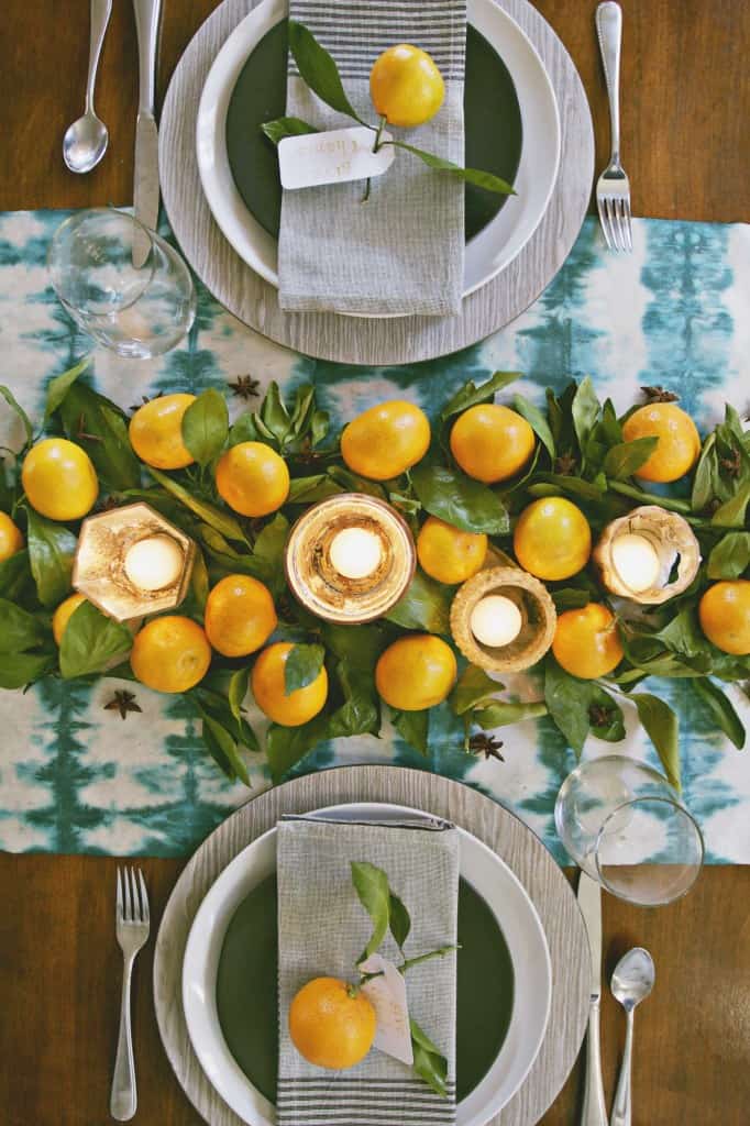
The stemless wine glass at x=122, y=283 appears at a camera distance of 31.1 inches.
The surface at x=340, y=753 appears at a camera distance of 33.2 inches.
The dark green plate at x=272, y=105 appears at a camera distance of 31.7 inches.
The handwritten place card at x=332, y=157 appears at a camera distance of 30.9 inches.
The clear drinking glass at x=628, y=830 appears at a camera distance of 31.4 inches.
